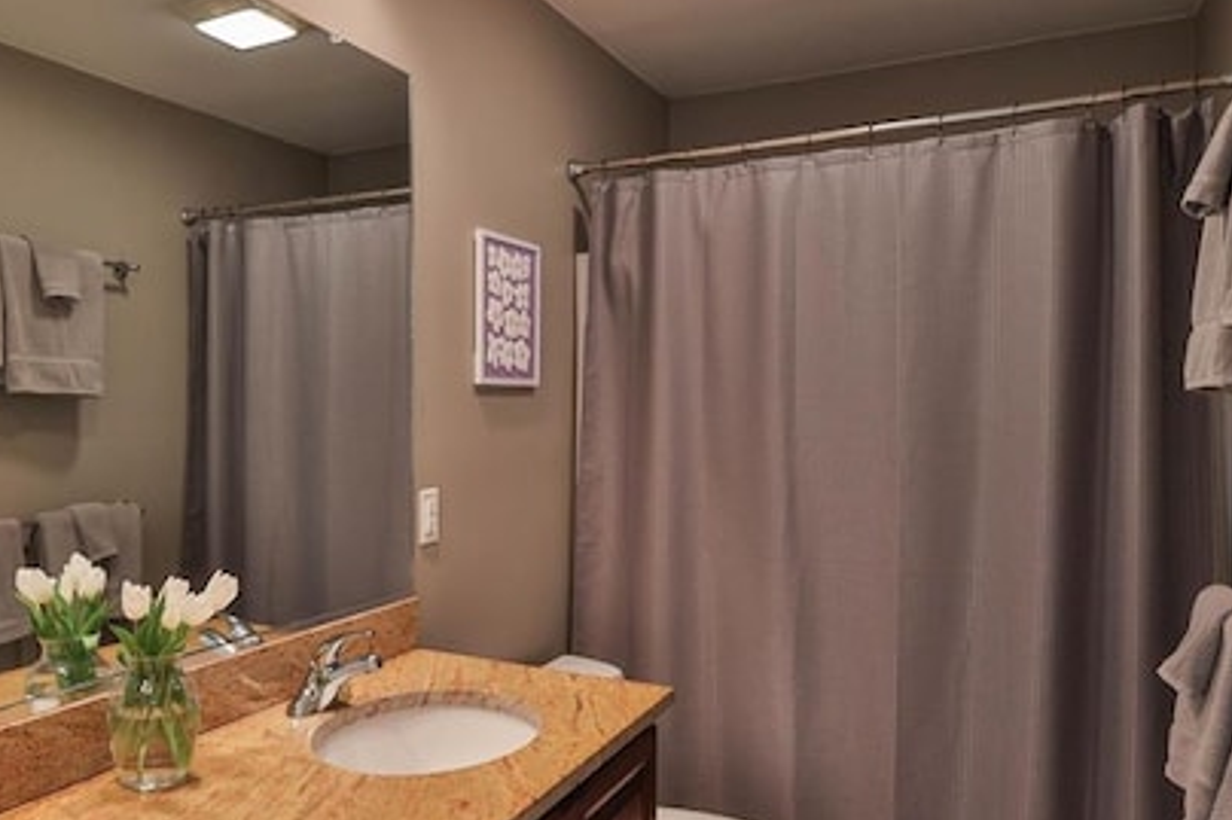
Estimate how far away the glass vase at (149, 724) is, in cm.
129.6
